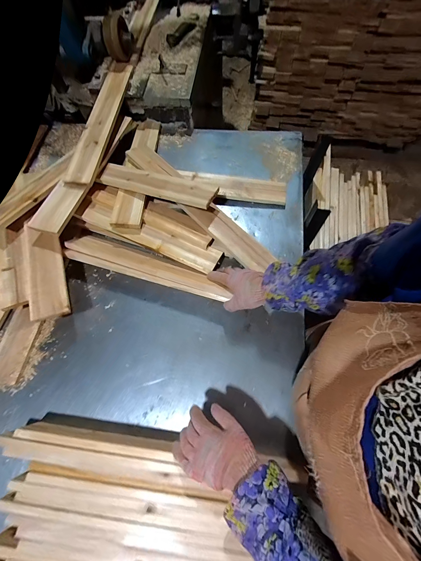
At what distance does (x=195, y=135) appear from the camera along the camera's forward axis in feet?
2.919

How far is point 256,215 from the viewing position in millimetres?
748

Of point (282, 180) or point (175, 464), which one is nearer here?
point (175, 464)

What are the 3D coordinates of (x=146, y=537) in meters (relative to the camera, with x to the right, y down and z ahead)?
(-0.108, 0.433, 0.417)

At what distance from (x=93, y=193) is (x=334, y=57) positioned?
4.498 ft

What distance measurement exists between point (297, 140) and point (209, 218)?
451mm

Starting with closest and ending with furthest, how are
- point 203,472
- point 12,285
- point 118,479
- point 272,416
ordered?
1. point 203,472
2. point 118,479
3. point 272,416
4. point 12,285

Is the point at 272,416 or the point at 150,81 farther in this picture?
the point at 150,81

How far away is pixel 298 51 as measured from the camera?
129.0 centimetres

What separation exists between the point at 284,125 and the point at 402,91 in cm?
59.5

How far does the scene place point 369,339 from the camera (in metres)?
0.230

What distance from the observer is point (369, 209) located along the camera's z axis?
931 millimetres

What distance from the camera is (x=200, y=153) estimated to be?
0.860 metres

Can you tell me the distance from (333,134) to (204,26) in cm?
97.8

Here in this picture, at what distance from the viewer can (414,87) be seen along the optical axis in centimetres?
124.0

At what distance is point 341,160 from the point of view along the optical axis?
1.737 m

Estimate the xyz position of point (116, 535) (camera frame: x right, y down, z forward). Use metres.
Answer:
(-0.159, 0.431, 0.418)

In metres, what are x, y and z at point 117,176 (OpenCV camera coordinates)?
(-0.270, -0.301, 0.716)

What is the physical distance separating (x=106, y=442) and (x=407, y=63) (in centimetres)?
191.1

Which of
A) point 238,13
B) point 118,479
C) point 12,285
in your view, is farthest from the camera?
point 238,13

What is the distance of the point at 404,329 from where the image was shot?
20.1 cm

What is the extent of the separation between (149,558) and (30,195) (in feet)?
2.737

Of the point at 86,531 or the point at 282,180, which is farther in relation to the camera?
the point at 282,180
